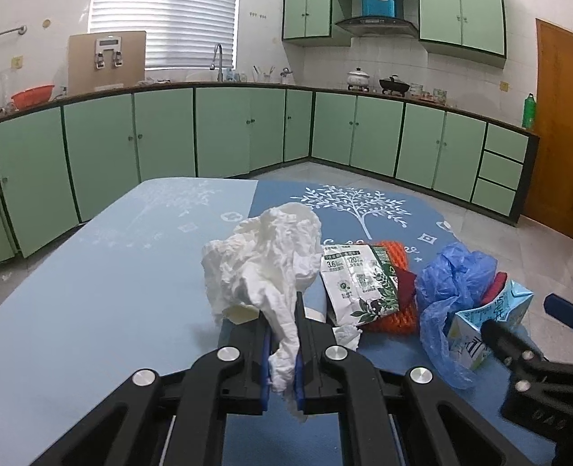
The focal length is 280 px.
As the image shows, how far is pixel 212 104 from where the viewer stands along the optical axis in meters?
1.68

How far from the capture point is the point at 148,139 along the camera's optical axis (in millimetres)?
1427

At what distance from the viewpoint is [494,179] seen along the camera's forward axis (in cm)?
165.9

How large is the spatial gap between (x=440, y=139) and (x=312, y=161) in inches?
51.51

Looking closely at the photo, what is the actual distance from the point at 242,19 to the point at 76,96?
184.1 centimetres

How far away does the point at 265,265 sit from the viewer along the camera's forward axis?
4.61 inches

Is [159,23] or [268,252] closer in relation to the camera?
[268,252]

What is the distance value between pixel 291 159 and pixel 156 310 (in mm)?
2443

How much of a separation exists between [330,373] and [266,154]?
2.29m

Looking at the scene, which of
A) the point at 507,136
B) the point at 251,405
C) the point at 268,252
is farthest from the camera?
the point at 507,136

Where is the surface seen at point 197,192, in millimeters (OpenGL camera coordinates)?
(-160, 72, -473)

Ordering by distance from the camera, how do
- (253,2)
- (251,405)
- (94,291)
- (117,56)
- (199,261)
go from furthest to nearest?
1. (253,2)
2. (117,56)
3. (199,261)
4. (94,291)
5. (251,405)

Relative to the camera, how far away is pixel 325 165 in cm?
265.8

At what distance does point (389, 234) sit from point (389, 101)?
2.11 m

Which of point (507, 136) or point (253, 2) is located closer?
point (507, 136)

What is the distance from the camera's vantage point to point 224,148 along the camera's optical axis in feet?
6.20

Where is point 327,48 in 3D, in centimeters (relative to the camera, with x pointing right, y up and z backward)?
(48.3, 211.9, -262.0)

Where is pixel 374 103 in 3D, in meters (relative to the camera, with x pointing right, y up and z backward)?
(0.769, 1.120, -2.110)

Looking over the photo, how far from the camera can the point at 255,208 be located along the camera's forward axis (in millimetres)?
424

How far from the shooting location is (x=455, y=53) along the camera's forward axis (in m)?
1.72

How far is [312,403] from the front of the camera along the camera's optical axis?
65mm

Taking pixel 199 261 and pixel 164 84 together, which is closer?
pixel 199 261

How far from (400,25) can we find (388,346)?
2.58 meters
